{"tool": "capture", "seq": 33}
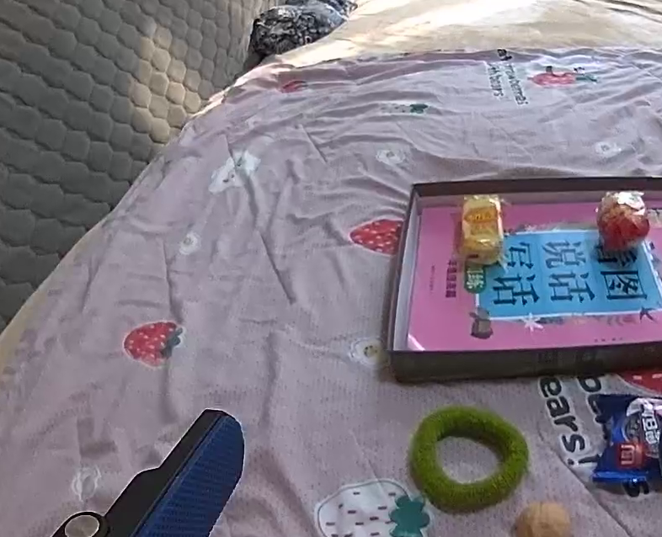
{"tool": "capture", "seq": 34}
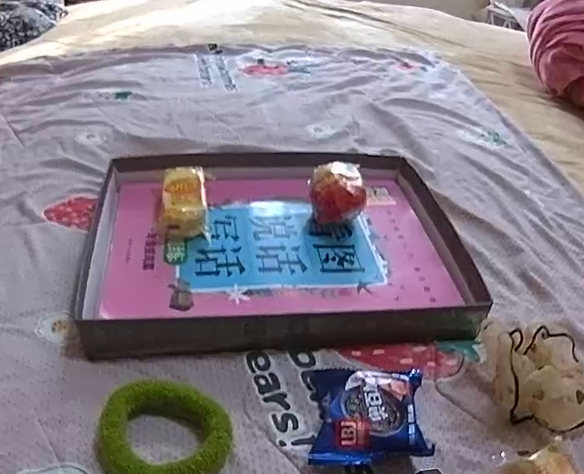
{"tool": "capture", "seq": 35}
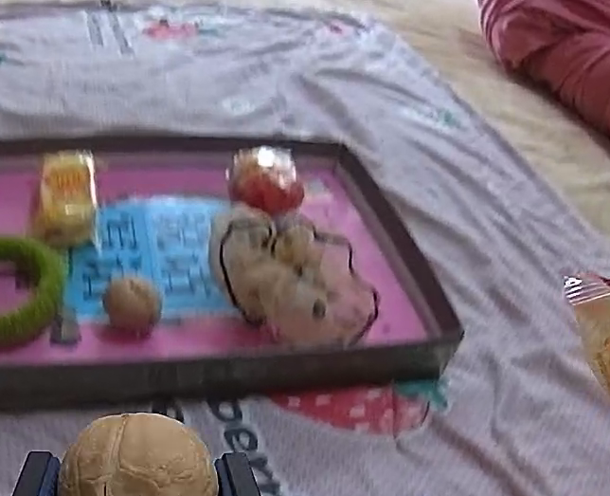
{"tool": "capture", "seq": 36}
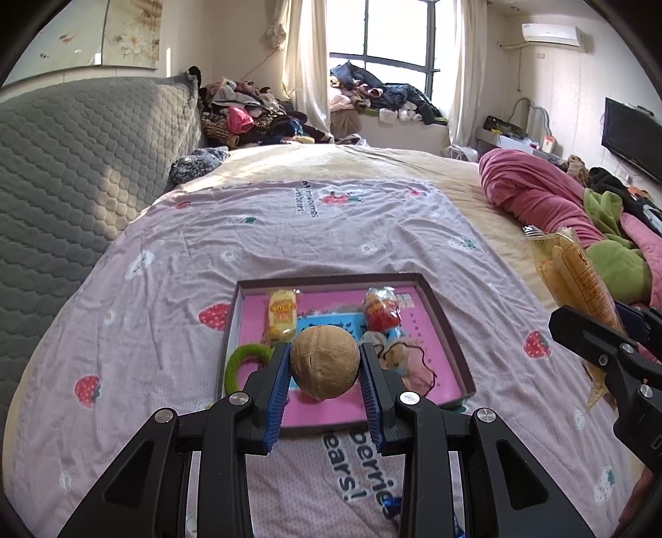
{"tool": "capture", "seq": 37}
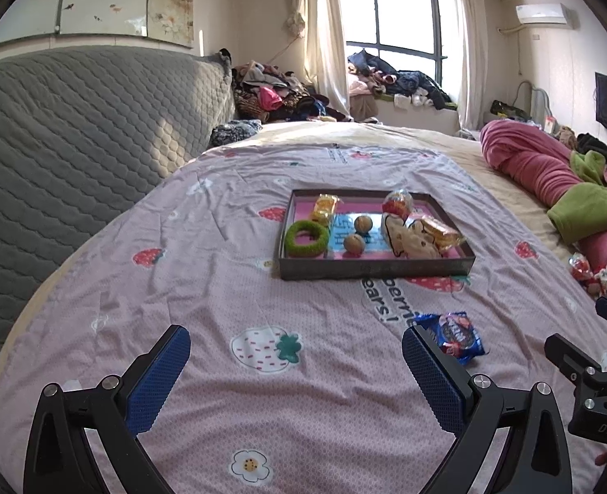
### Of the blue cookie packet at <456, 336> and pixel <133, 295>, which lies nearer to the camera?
the blue cookie packet at <456, 336>

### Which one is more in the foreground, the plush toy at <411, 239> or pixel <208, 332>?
pixel <208, 332>

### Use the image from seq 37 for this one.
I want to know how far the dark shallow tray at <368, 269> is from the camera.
343 millimetres

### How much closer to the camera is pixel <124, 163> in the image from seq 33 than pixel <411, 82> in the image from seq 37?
1470 millimetres

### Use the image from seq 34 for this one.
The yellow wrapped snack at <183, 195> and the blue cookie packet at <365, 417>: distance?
260 millimetres

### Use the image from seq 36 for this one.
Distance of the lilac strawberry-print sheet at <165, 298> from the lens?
388 millimetres

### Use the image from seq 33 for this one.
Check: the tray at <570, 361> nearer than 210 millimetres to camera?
no

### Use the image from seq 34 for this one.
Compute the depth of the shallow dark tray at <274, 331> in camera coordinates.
347 millimetres

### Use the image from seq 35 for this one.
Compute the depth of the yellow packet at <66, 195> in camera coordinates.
370 millimetres

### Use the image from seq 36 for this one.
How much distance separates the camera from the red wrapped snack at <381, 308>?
328 millimetres

